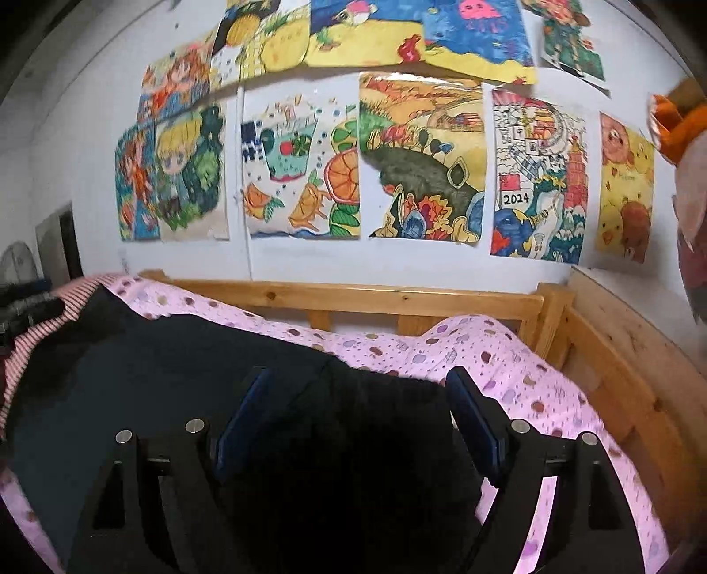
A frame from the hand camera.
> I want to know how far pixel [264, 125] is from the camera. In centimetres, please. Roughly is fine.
The depth is 47cm.
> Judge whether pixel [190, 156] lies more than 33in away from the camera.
nope
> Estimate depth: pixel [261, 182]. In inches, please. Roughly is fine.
Around 21in.
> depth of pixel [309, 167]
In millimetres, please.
501mm from the camera.
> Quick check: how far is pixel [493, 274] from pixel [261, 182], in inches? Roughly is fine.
Looks like 21in.
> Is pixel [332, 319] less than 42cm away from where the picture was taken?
nope
